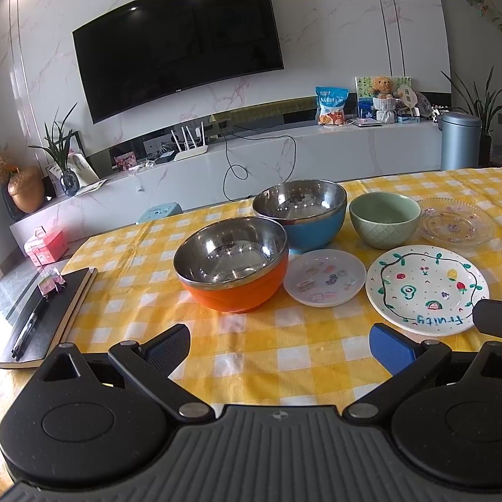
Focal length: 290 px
To pick up the orange steel-lined bowl at <231, 265>, how wide is it across in cm?
=> 12.0 cm
At what distance from the camera does the orange steel-lined bowl at <231, 265> appear in cm?
=> 32.2 cm
Estimate the distance that separates the orange steel-lined bowl at <231, 265> and the white painted plate at <427, 290>. (Unit: cm)
=> 21.8 cm
